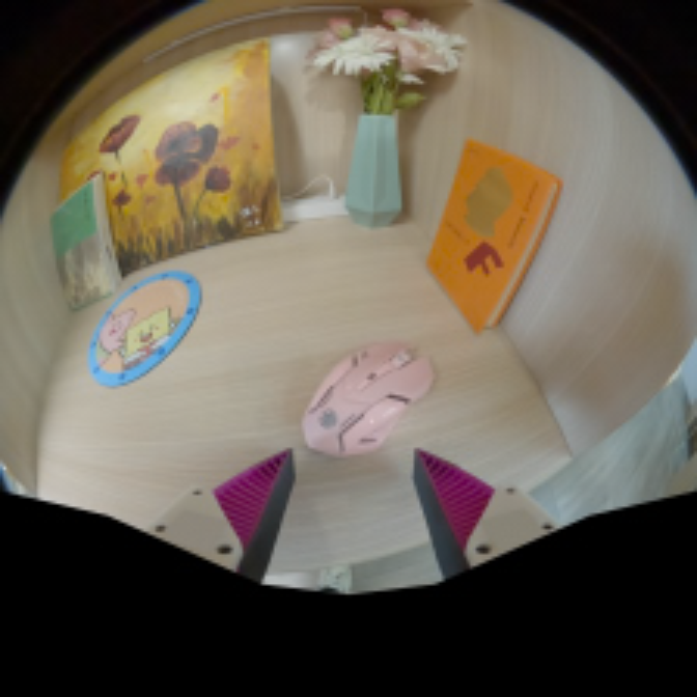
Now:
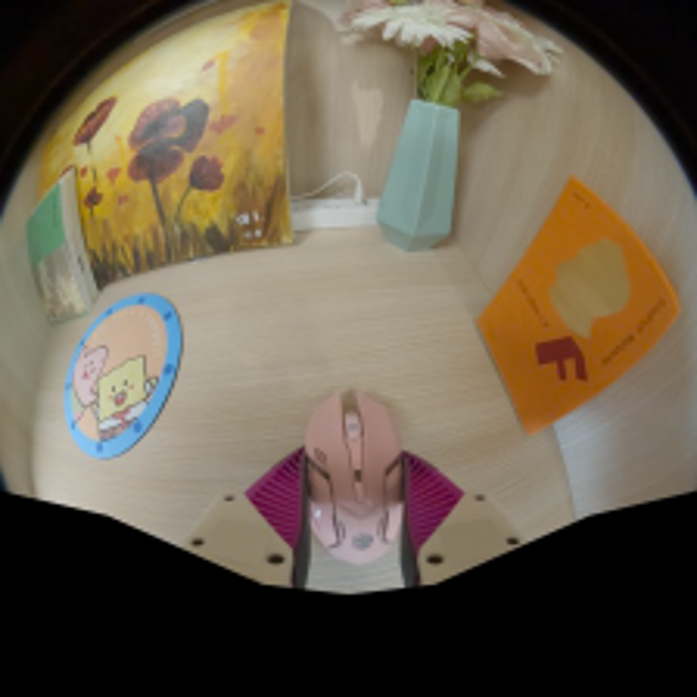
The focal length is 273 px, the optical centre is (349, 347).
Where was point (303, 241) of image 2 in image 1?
[291, 228]
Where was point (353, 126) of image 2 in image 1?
[323, 140]
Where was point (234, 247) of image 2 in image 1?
[239, 234]
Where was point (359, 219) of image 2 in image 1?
[333, 210]
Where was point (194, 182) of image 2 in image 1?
[209, 185]
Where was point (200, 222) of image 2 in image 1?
[213, 216]
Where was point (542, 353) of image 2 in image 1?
[469, 262]
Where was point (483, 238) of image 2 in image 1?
[429, 209]
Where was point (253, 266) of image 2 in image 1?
[254, 246]
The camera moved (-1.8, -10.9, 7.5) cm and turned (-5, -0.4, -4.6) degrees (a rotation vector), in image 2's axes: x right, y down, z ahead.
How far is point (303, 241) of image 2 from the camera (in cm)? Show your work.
Same point in image 1: (291, 228)
Lens distortion: too large to triangulate
Estimated depth ≈ 33.7 cm
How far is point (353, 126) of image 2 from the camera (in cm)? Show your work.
Same point in image 1: (323, 140)
Lens distortion: too large to triangulate
Estimated depth ≈ 28.7 cm
